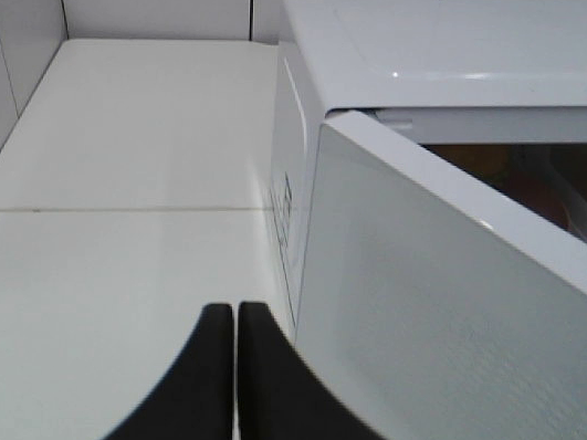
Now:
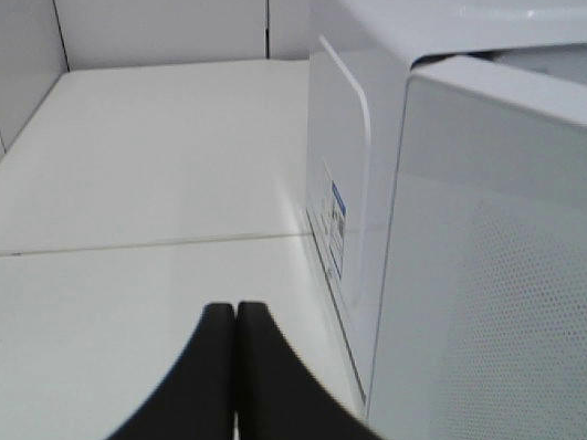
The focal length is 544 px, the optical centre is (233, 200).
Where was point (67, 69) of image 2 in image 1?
[67, 36]
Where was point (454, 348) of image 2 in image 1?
[345, 294]
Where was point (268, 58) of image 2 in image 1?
[250, 39]
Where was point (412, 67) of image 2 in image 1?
[326, 115]
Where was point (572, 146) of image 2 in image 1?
[398, 183]
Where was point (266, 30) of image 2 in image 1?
[250, 12]
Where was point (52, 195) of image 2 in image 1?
[61, 160]
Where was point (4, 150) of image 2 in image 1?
[18, 115]
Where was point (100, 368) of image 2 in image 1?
[105, 300]
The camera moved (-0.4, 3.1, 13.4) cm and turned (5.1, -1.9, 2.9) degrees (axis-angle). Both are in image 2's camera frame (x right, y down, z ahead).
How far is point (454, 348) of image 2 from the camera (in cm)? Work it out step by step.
In image 1: (345, 294)
Lens distortion: small
Corrected for the turn = (345, 294) rotated by (-5.1, 1.9, -2.9) degrees = (372, 339)
Disparity in x = 372 - 454 = -82 px
Pixels from centre = 372 - 233 = 139 px
Depth = (focal length × move right - pixels from centre × move ahead) / disparity = (544 × (-0.4) - 139 × 13.4) / (-82) = (-217.6 - 1862.6) / (-82) = -2080.2 / (-82) = 25.4 cm
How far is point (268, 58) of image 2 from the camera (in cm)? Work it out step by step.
In image 1: (250, 39)
Lens distortion: small
Corrected for the turn = (250, 39) rotated by (-5.1, 1.9, -2.9) degrees = (261, 89)
Disparity in y = 89 - 58 = 31 px
Pixels from centre = 89 - 200 = -111 px
Depth = (focal length × move down - pixels from centre × move ahead) / disparity = (544 × 3.1 - (-111) × 13.4) / 31 = (1686.4 - (-1487.4)) / 31 = 3173.8 / 31 = 102.4 cm
